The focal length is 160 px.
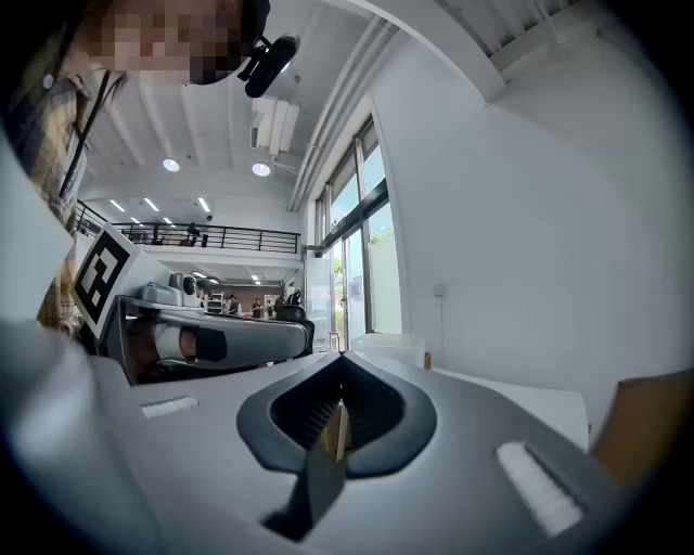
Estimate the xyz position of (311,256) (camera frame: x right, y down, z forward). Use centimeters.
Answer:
(-73.9, -36.0, 383.7)

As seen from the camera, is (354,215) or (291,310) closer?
(291,310)

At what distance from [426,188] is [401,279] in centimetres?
82.5

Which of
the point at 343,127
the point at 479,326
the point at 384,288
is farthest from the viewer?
the point at 343,127

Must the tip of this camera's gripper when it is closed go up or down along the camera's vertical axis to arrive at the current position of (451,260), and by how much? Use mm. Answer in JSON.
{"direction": "up", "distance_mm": 129}

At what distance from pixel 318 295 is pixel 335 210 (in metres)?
2.256

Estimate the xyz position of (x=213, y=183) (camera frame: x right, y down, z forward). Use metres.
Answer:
(-5.101, -3.456, 4.980)

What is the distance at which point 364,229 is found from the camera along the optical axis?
2.611m

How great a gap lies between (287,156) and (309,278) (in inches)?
154.37

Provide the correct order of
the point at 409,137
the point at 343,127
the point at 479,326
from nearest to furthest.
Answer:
the point at 479,326
the point at 409,137
the point at 343,127

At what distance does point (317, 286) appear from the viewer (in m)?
3.763

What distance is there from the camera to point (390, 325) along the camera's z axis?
2.034m

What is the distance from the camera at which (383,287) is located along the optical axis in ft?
7.314

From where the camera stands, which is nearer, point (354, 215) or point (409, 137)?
point (409, 137)

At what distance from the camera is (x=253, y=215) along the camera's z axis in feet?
18.052

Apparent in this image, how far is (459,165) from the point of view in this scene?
915mm

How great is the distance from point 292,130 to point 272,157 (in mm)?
1193

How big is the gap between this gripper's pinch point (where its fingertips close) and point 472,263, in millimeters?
1142

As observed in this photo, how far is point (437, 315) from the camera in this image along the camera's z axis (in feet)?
3.583

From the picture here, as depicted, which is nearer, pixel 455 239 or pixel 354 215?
pixel 455 239

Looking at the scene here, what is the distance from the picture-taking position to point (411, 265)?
1.358 metres

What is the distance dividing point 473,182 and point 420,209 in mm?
489

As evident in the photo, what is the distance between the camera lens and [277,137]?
3.440 m

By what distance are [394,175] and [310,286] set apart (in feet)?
9.350

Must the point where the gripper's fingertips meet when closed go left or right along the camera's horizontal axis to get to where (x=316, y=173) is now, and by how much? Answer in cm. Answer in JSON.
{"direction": "left", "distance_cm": 77.8}

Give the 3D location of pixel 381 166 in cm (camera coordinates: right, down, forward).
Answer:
(64.1, -176.2, 243.3)

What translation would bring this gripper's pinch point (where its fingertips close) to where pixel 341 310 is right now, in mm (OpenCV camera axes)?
(-33, 785, 3339)
